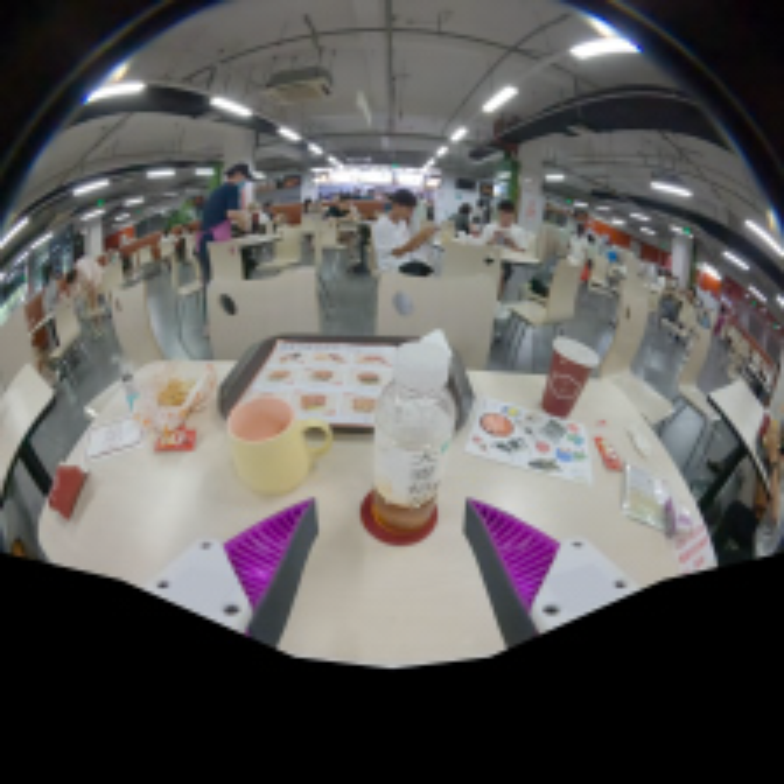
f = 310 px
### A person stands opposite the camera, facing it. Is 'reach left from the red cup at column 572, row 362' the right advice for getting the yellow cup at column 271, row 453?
No.

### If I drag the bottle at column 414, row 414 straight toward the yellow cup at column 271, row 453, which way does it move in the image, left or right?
Left.

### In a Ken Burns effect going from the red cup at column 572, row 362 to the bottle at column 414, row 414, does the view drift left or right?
Left.

